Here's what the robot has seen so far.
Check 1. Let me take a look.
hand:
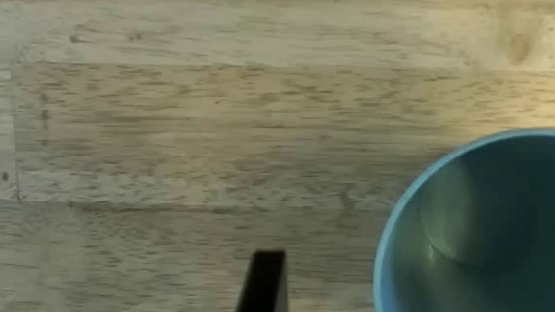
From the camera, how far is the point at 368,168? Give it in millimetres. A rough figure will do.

322 millimeters

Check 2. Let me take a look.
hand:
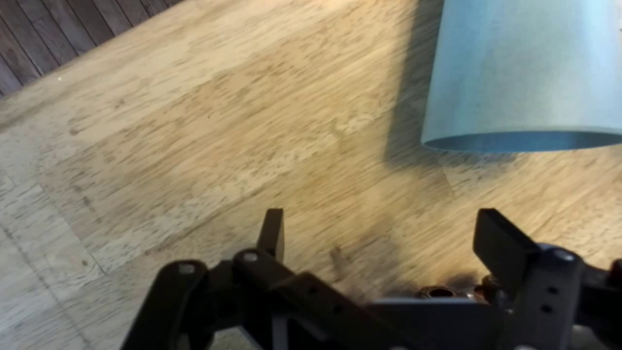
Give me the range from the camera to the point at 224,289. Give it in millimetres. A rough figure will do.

111 millimeters

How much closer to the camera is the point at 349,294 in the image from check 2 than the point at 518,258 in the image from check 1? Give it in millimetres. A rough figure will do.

89 millimeters

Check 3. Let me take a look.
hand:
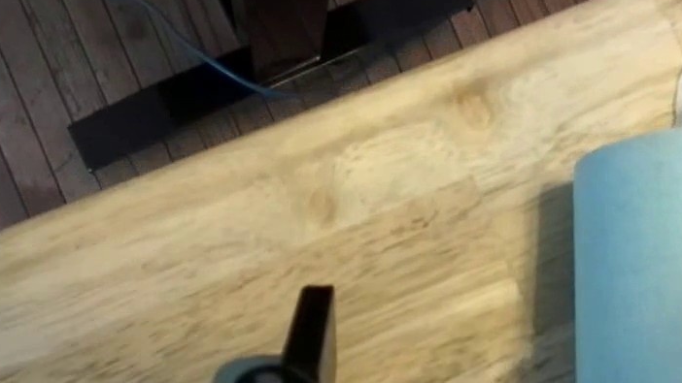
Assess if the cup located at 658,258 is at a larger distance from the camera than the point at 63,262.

no

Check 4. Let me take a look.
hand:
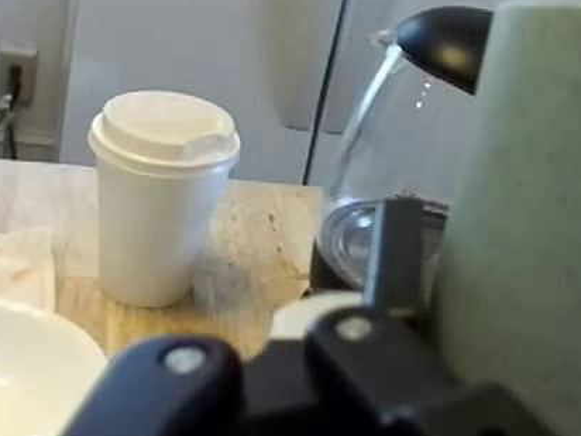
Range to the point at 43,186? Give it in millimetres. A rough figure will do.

801 millimeters

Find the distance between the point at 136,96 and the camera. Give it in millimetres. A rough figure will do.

666 millimeters

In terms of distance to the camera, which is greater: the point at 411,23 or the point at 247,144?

the point at 247,144

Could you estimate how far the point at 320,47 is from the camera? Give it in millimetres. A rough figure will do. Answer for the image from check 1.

319 millimeters

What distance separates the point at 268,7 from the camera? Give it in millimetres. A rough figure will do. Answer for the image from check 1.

321 millimeters

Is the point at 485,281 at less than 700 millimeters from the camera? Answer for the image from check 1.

yes

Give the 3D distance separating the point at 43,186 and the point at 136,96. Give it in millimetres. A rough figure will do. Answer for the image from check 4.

167 millimeters

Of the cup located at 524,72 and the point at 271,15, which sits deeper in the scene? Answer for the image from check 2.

the point at 271,15

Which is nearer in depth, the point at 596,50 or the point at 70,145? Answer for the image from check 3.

the point at 596,50

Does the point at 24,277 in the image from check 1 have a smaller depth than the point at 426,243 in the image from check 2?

no

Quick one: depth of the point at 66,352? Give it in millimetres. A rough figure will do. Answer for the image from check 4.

567 millimeters

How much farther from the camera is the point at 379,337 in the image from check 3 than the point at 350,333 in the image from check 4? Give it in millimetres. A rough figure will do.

127 millimeters

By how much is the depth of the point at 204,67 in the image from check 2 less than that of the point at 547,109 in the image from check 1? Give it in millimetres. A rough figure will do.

116 millimeters

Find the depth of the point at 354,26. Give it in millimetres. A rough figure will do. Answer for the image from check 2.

201 millimeters

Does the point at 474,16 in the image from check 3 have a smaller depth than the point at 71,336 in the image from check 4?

no

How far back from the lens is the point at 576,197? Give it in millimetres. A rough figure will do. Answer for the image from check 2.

233 millimeters

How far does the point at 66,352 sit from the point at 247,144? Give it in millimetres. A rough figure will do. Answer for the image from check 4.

1221 millimeters

